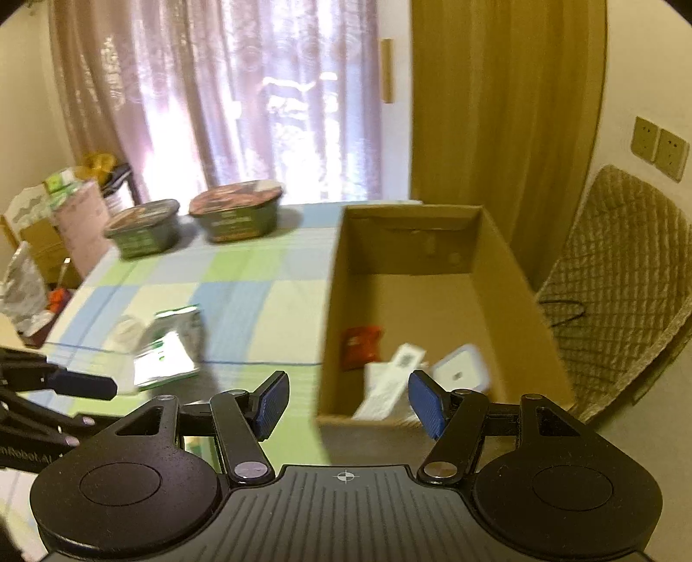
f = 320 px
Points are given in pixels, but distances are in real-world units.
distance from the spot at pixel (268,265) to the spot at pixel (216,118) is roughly 46.7 inches
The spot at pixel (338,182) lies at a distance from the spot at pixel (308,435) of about 56.7 inches.
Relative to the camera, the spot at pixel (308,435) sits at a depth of 13.4 inches.
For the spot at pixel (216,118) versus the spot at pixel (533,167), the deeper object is the spot at pixel (216,118).
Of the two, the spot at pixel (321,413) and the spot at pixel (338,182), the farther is the spot at pixel (338,182).
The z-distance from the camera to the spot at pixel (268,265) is 22.8 inches.
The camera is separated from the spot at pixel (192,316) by 17.6 inches.
